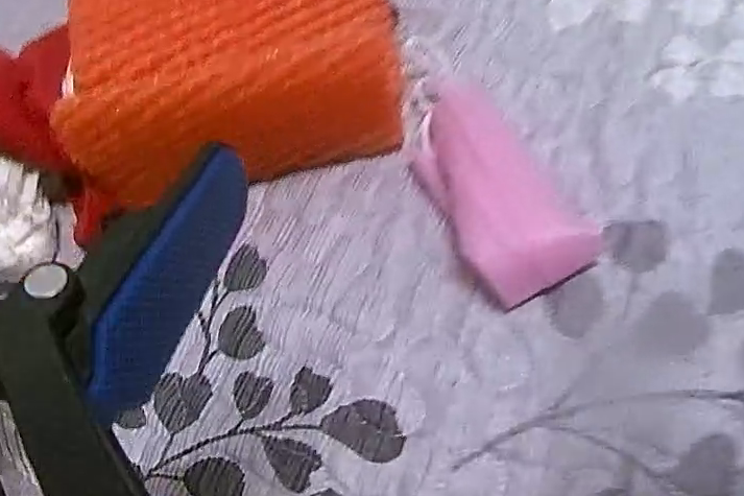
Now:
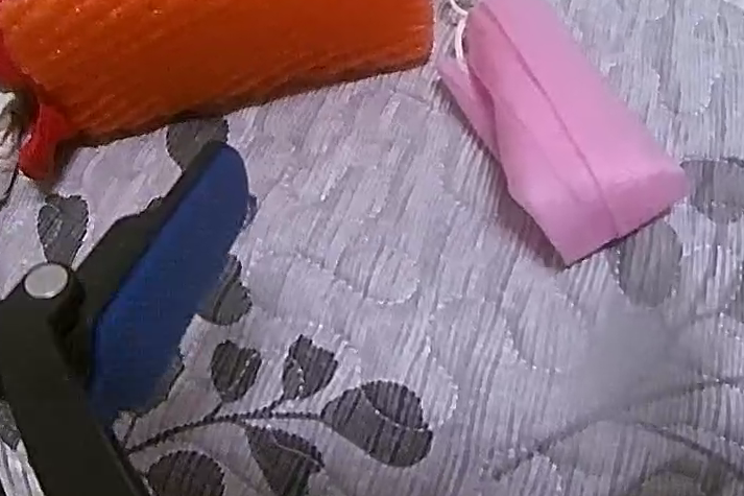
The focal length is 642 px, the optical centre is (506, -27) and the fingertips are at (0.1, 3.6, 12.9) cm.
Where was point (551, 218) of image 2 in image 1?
[495, 273]
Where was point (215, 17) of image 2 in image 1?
[226, 116]
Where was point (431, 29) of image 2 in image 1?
[402, 122]
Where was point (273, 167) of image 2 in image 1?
[279, 236]
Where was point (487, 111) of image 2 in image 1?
[447, 188]
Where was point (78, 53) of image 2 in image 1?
[117, 145]
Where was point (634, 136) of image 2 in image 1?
[561, 208]
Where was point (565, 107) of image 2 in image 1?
[504, 185]
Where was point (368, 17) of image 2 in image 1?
[350, 114]
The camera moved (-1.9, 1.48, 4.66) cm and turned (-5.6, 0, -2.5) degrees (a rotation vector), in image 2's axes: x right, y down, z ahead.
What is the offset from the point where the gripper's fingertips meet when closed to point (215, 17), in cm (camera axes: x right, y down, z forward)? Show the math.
Match in image 1: (226, 116)
Lens distortion: too large to triangulate
Depth by eye ≈ 17.5 cm
Right of the camera ≈ -8.6 cm
Down from the camera ≈ 1.3 cm
Offset = (right, down, depth) - fingertips = (-8.6, 1.3, 17.5) - (0.1, 3.6, 12.9) = (-8.7, -2.3, 4.6) cm
Between the fingers? no
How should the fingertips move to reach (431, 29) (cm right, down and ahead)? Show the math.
Match in image 1: (402, 122)
Lens distortion: too large to triangulate
Depth by eye ≈ 21.5 cm
Right of the camera = (x - centre x) * depth / focal length = (431 - 506) * 21.5 / 642 = -2.5 cm
Down from the camera = (y - centre y) * depth / focal length = (29 - (-27)) * 21.5 / 642 = 1.9 cm
Offset = (right, down, depth) - fingertips = (-2.5, 1.9, 21.5) - (0.1, 3.6, 12.9) = (-2.6, -1.7, 8.6) cm
Between the fingers? no
